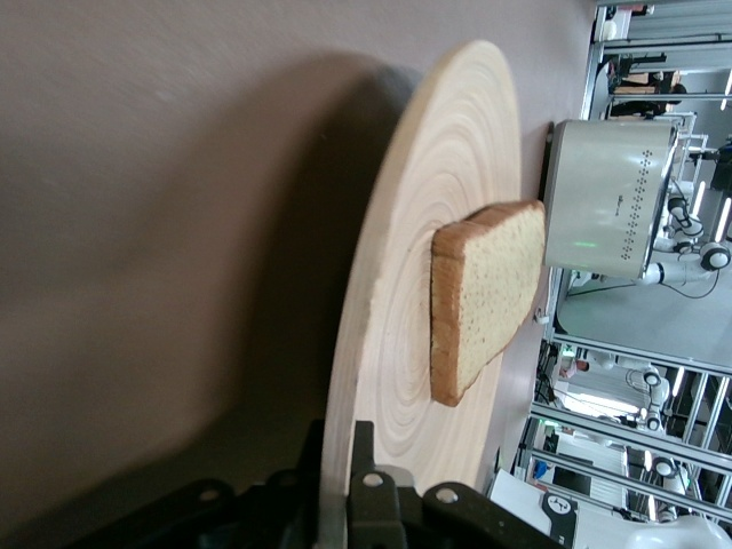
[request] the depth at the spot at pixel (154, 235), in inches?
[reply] 4.4
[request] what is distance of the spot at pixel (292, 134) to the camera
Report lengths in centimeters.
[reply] 15.1
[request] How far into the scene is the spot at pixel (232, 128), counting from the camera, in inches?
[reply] 5.0
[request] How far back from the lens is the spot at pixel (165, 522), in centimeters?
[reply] 9.9
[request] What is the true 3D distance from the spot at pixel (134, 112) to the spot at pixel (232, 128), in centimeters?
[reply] 3.1
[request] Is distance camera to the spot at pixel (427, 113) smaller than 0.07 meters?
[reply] no
